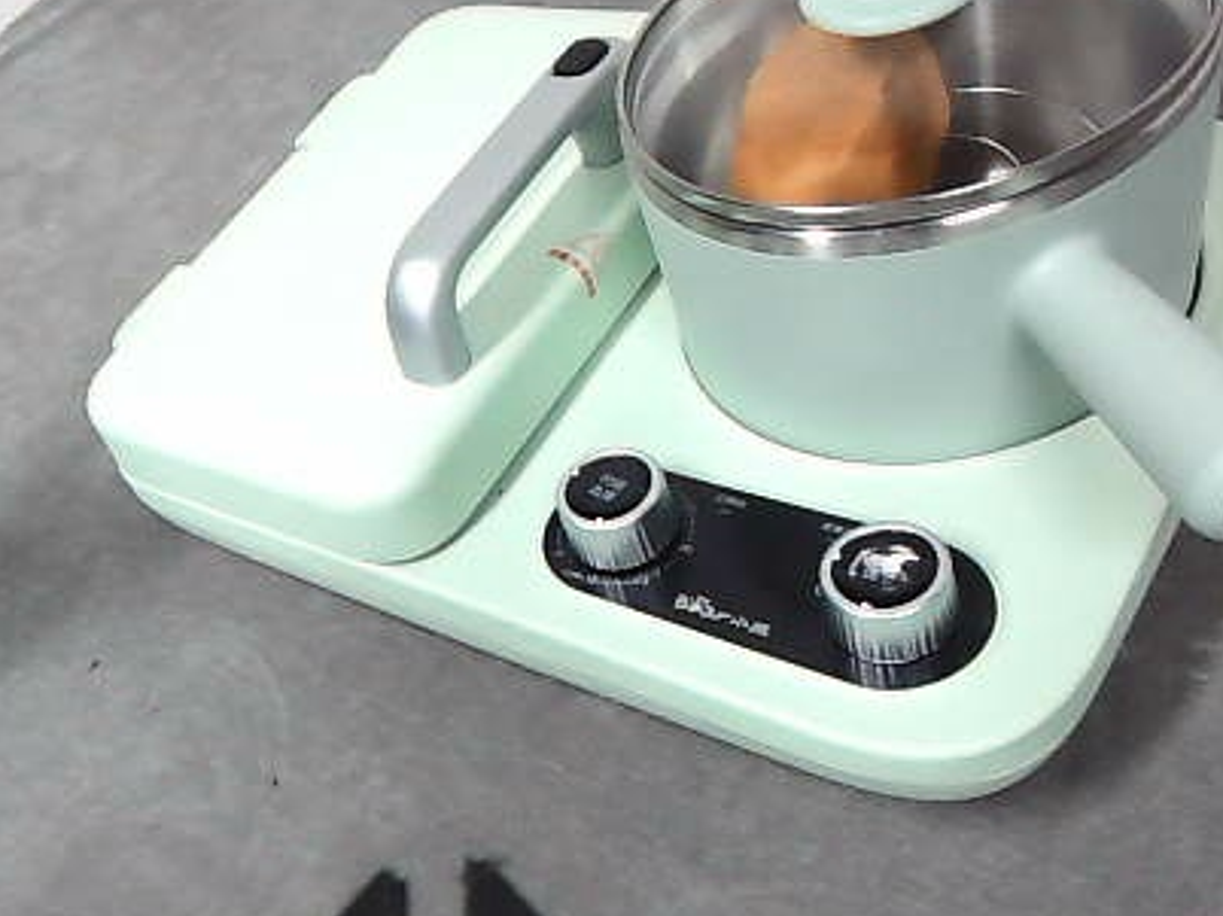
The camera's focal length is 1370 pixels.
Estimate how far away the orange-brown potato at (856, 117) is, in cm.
37.8
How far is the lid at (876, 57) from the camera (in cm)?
35.9
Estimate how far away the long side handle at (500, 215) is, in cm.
46.4
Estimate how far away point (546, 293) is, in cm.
45.4
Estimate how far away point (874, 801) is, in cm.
39.8
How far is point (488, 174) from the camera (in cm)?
43.7
